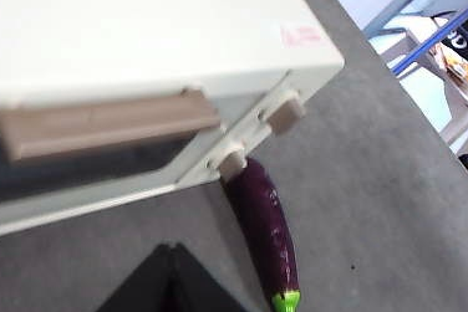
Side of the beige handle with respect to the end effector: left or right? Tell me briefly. To center on the beige handle, the arm must translate left.
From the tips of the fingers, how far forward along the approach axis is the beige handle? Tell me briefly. The gripper's remaining advance to be level with the beige handle is 16.8 centimetres.
